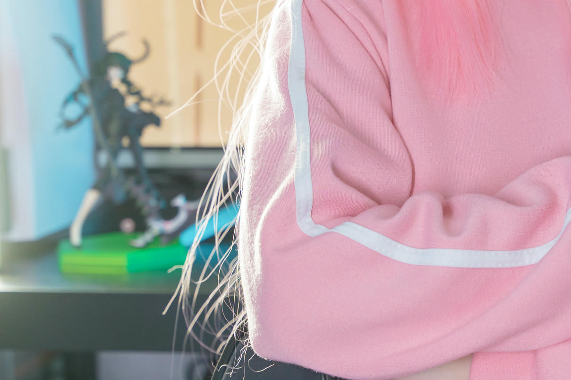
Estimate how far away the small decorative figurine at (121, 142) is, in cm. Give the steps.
Endpoints: (120, 52), (136, 247)
Physical span: about 17.0 cm
Span in the image = sqrt((136 - 120)^2 + (247 - 52)^2) = 196 px
Focal length: about 3210 px
Depth = focal length * physical span / span in the image = 3210 * 17.0 / 196 = 278.4 cm
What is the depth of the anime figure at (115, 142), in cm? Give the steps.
Endpoints: (120, 51), (136, 246)
Physical span: about 16.9 cm
Span in the image = sqrt((136 - 120)^2 + (246 - 51)^2) = 196 px
Depth = focal length * physical span / span in the image = 3210 * 16.9 / 196 = 276.8 cm
